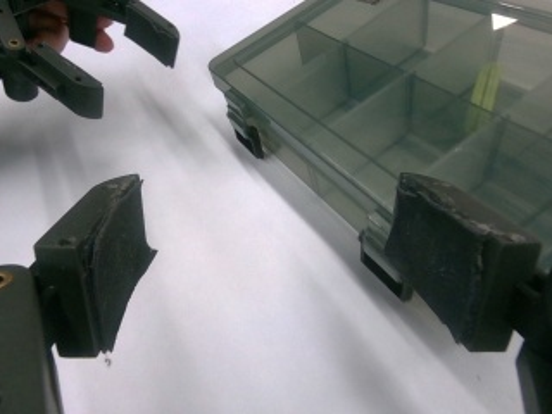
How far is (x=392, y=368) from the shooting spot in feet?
0.491

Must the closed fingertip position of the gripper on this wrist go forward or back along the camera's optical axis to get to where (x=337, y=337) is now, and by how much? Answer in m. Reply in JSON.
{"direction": "forward", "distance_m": 0.049}

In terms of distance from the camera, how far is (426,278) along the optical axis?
0.093 meters

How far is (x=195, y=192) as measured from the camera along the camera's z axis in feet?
0.758

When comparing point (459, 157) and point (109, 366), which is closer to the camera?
point (459, 157)

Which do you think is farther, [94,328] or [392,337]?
[392,337]

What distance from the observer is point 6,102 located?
1.252 feet

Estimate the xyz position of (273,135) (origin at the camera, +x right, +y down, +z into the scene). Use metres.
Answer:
(-0.002, -0.038, 0.202)

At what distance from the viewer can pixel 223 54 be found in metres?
0.239

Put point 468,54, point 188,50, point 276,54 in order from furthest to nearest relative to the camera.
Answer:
point 188,50
point 276,54
point 468,54

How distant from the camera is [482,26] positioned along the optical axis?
0.195 meters

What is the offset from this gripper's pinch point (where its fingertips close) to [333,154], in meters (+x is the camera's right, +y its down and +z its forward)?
(0.026, -0.029, 0.053)

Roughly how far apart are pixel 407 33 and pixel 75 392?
0.906 ft

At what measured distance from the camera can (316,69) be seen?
215 millimetres

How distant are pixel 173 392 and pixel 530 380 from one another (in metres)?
0.139

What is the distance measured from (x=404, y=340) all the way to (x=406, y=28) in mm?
185

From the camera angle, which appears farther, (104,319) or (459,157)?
(459,157)

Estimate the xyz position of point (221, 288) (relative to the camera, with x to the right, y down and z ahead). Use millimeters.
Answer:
(-28, 41, 188)

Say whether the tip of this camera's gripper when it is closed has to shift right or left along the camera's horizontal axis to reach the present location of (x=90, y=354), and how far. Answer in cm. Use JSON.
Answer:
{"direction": "left", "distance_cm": 3.5}

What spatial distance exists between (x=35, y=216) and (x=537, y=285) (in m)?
0.290

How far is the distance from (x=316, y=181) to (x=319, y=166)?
0.066 feet

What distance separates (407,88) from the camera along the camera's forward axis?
7.53 inches

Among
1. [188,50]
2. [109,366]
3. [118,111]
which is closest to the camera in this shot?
[109,366]

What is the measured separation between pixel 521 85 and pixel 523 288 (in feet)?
0.618

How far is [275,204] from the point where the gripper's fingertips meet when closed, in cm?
9.8

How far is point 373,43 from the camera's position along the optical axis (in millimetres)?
229

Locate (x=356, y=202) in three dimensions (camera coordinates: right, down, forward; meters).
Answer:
(0.033, -0.002, 0.159)
